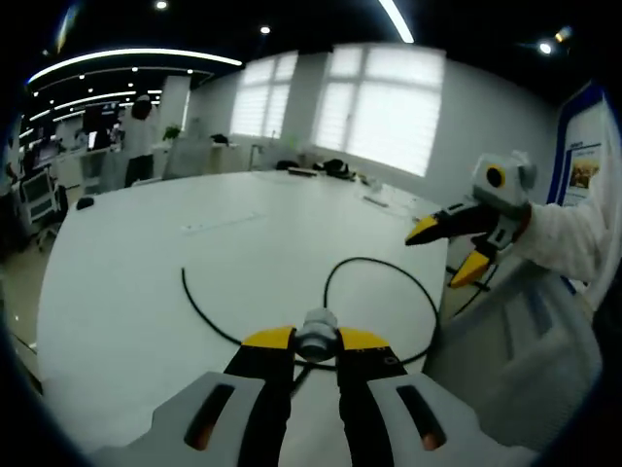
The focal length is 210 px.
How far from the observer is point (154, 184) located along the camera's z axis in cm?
76.3

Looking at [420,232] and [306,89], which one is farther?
[306,89]

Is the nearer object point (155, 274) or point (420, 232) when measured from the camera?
point (420, 232)

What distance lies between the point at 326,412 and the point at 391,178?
2.504 metres

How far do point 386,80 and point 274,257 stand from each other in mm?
2657

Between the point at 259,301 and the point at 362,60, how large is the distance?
302.2 centimetres

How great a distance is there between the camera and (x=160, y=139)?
353.0 centimetres

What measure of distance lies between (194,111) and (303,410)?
20.803 ft

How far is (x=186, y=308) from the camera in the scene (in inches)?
10.48

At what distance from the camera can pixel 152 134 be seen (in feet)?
5.402

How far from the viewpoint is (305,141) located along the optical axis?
9.189 ft

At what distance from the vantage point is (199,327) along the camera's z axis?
245mm

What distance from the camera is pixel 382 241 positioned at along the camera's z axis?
2.143 feet

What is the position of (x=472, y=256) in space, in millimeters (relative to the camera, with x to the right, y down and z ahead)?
(170, 22, 172)

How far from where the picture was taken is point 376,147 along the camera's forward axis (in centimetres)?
230.7

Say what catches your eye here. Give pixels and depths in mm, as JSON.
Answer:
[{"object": "gland", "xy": [317, 331], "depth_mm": 99}]

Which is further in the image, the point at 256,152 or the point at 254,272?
the point at 256,152

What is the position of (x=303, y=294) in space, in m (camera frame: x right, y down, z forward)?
(-0.019, 0.108, 0.367)
